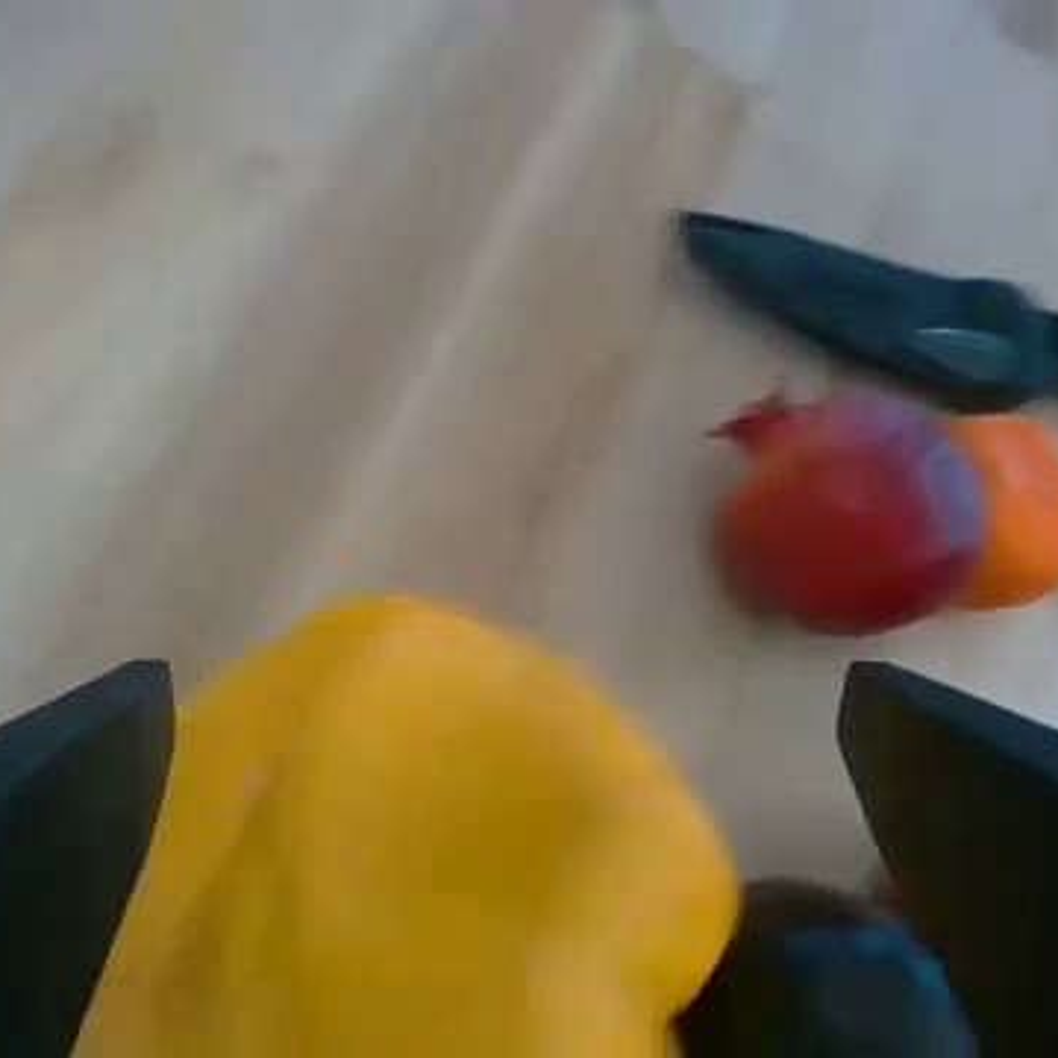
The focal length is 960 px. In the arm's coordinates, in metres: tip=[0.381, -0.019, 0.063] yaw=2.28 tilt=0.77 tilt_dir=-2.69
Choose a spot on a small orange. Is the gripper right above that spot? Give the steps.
Small orange: at (1041, 504)
Where the gripper would land: (455, 752)
Error right in the image ≈ 0.126 m
Error up in the image ≈ 0.056 m
Image right, in the arm's axes = (cos(yaw), sin(yaw)) = (cos(2.28), sin(2.28)) = (-0.651, 0.759)
Image up, in the arm's axes = (-sin(yaw), cos(yaw)) = (-0.759, -0.651)
Move = error right × image right + error up × image up = 0.126 × (-0.651, 0.759) + 0.056 × (-0.759, -0.651) = (-0.125, 0.059) m
Goal = tip + move = (0.381, -0.019) + (-0.125, 0.059) = (0.256, 0.040) m
Length of the move = √((-0.125)² + 0.059²) = 0.138 m
Lined up (within 0.02 m)? 0.138 ≥ 0.02, so no
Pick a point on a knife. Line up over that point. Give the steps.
Knife: at (956, 336)
Where the gripper would land: (455, 752)
Error right in the image ≈ 0.129 m
Error up in the image ≈ 0.106 m
Image right, in the arm's axes = (cos(yaw), sin(yaw)) = (cos(2.28), sin(2.28)) = (-0.651, 0.759)
Image up, in the arm's axes = (-sin(yaw), cos(yaw)) = (-0.759, -0.651)
Move = error right × image right + error up × image up = 0.129 × (-0.651, 0.759) + 0.106 × (-0.759, -0.651) = (-0.164, 0.029) m
Goal = tip + move = (0.381, -0.019) + (-0.164, 0.029) = (0.217, 0.010) m
Length of the move = √((-0.164)² + 0.029²) = 0.167 m
Lined up to begin with (within 0.02 m)? 0.167 ≥ 0.02, so no
